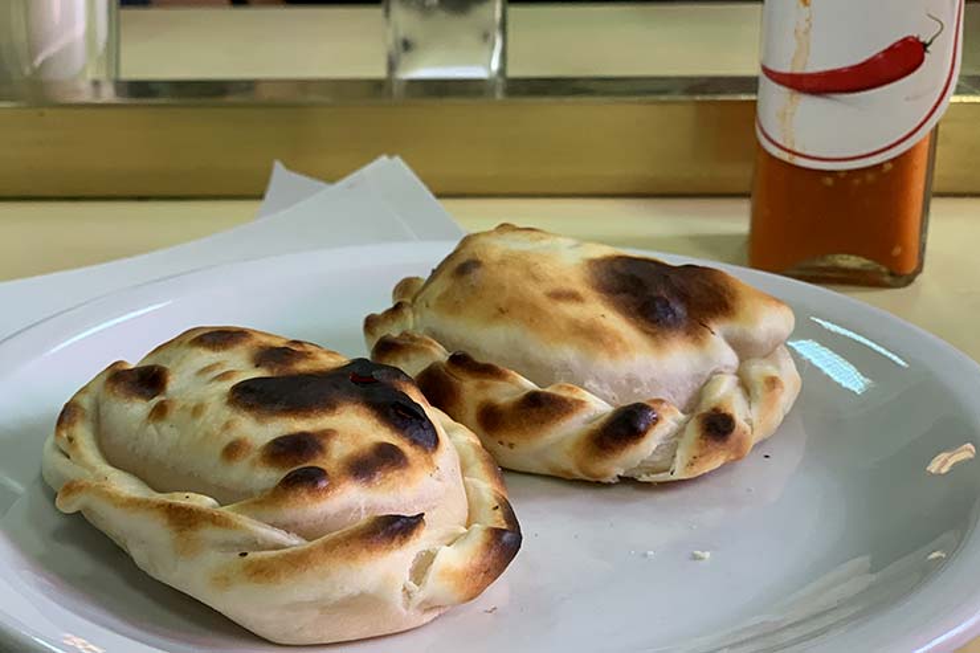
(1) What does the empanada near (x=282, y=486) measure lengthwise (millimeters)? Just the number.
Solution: 120
